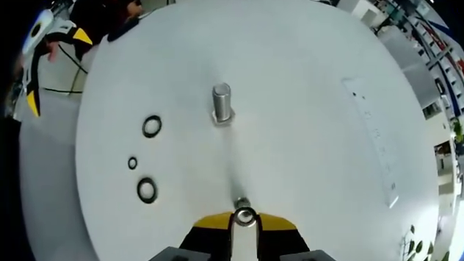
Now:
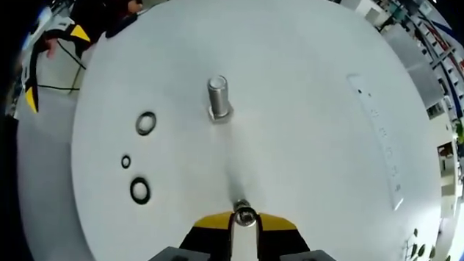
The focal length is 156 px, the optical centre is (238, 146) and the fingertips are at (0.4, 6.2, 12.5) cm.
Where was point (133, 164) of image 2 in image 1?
[139, 165]
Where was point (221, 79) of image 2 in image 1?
[225, 86]
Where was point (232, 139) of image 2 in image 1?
[233, 141]
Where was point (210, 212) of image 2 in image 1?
[210, 212]
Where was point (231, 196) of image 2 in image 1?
[232, 197]
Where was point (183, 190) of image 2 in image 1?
[188, 190]
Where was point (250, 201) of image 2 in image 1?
[250, 202]
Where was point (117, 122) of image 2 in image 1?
[123, 125]
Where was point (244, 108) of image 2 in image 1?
[243, 111]
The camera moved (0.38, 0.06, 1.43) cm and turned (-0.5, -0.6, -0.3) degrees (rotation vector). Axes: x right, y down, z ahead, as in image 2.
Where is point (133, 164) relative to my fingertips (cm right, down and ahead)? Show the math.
Match in image 1: (139, 165)
Lens distortion: too large to triangulate
Estimated depth ≈ 17.2 cm
Right of the camera ≈ -14.0 cm
Down from the camera ≈ 2.4 cm
From the fingertips = (right, down, depth) - fingertips = (-14.0, 2.4, 17.2) - (0.4, 6.2, 12.5) = (-14.4, -3.8, 4.7) cm
Would closing now pinch that exact spot? no
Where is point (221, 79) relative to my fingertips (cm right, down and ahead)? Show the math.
Match in image 1: (225, 86)
Lens distortion: small
Without the rotation = (225, 86) rotated by (0.5, 0.6, 0.3) degrees = (227, 84)
Parallax in x = 227 - 221 = 6 px, too small to triangulate
Estimated depth ≈ 13.3 cm
Right of the camera ≈ -1.6 cm
Down from the camera ≈ -6.2 cm
From the fingertips = (right, down, depth) - fingertips = (-1.6, -6.2, 13.3) - (0.4, 6.2, 12.5) = (-2.0, -12.4, 0.8) cm
Would closing now pinch that exact spot? no
